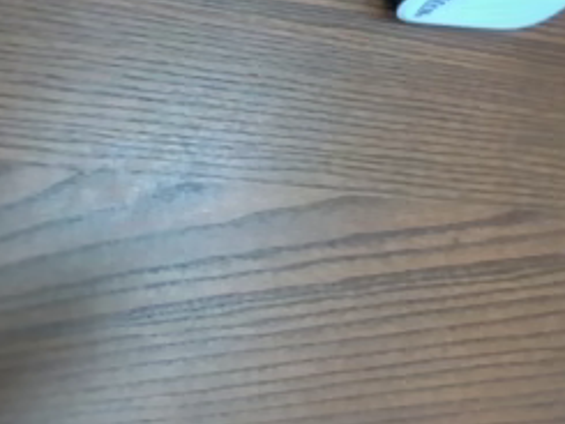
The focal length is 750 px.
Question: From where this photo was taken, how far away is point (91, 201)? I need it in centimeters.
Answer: About 32.8 centimeters from the camera.

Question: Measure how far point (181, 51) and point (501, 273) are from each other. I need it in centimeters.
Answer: Best guess: 20.5 centimeters.

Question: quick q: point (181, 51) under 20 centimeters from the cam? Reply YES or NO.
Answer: NO.

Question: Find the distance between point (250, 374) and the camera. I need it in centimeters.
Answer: I'd say 35.2 centimeters.

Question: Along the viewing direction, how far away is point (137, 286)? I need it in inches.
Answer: 13.1 inches or so.

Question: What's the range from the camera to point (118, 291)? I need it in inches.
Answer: Roughly 13.0 inches.

